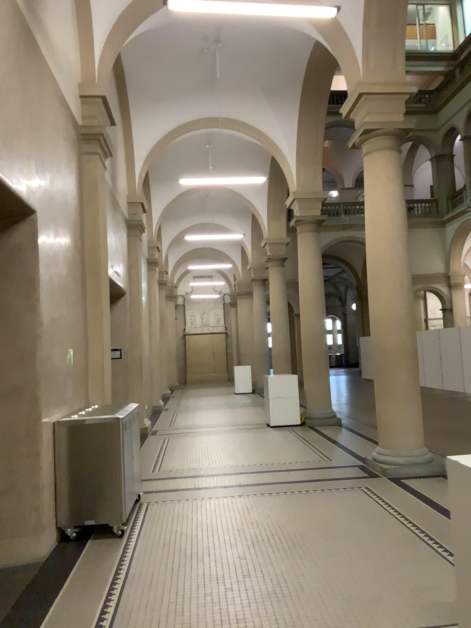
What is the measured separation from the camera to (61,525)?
4.33 metres

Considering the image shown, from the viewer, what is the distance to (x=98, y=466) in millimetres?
4441

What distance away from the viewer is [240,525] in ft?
14.5

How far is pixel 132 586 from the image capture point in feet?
11.3

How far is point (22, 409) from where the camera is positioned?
4074 mm

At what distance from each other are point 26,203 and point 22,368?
50.1 inches

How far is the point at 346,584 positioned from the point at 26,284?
10.4 feet

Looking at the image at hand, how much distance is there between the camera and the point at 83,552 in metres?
4.03

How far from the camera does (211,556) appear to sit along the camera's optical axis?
382 centimetres

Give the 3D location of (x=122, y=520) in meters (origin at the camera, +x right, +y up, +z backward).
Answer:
(-0.99, -1.81, -4.54)

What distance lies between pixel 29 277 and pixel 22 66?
157 cm

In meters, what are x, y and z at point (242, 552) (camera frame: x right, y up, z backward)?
(0.05, -1.78, -3.87)

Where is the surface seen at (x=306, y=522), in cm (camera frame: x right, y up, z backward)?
(59, -178, -442)

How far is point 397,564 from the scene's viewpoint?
3.54 meters

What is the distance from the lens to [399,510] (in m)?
4.62
